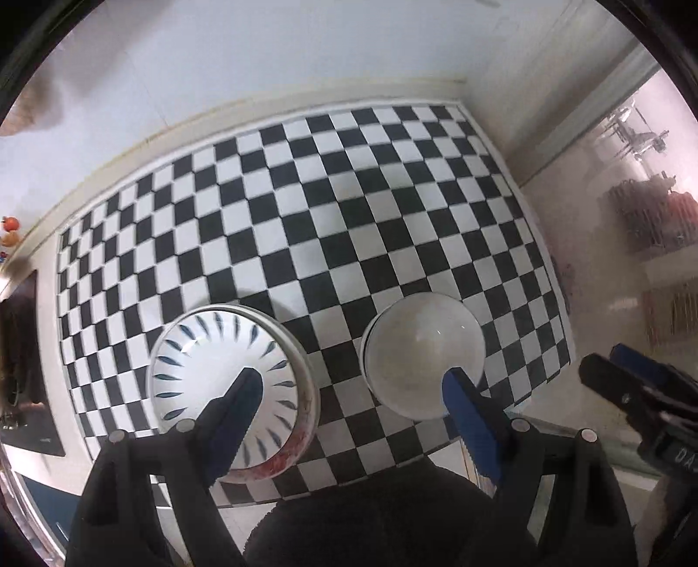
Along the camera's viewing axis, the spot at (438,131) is 400 millimeters out.
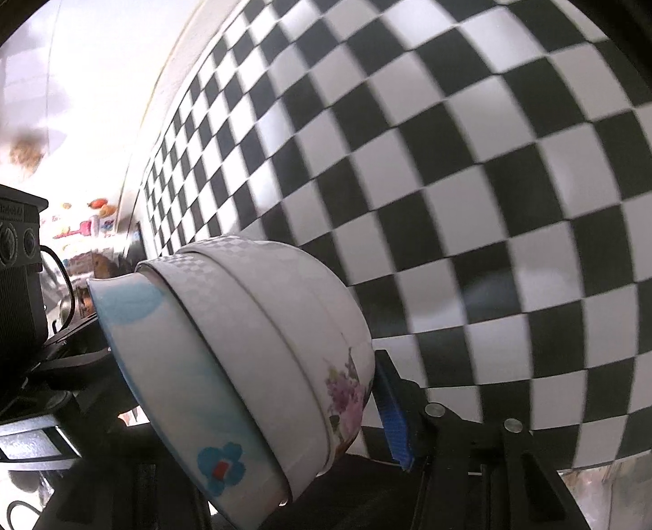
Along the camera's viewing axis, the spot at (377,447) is 232 millimeters out.
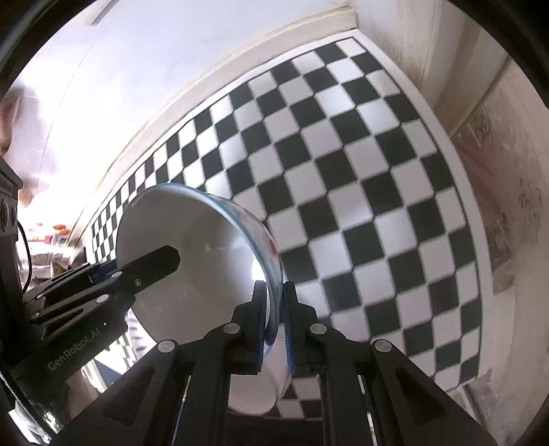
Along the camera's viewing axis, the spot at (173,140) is 346 millimeters out.
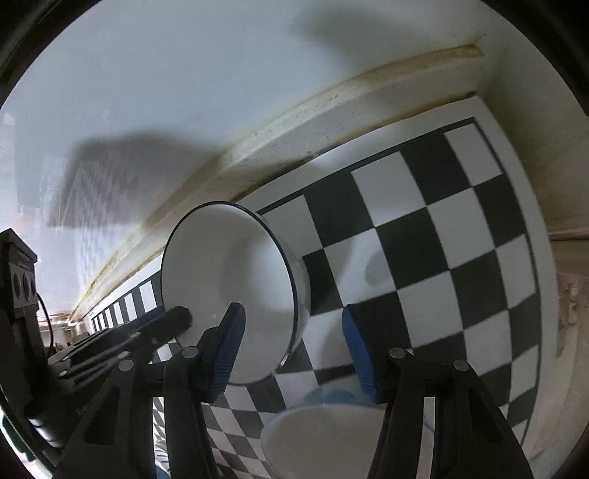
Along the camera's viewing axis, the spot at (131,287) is 267 millimeters out.
